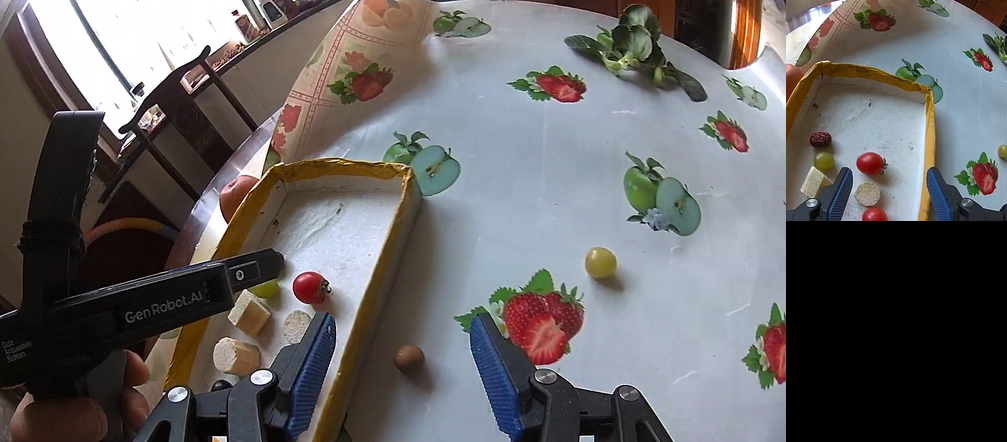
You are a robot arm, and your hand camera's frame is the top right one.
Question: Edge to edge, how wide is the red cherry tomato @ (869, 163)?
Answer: Around 3.5 centimetres

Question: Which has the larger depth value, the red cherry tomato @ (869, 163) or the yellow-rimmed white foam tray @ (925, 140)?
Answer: The yellow-rimmed white foam tray

